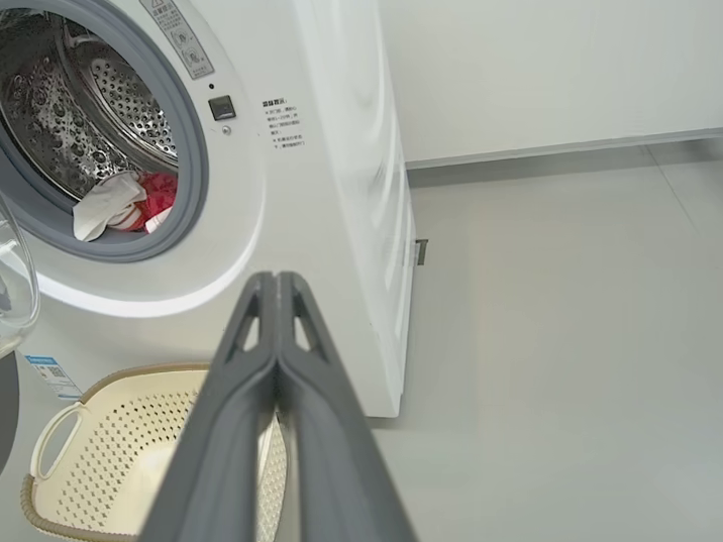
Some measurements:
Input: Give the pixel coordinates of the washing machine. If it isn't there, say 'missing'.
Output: <336, 82>
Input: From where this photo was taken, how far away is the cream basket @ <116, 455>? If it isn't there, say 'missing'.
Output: 62.0cm.
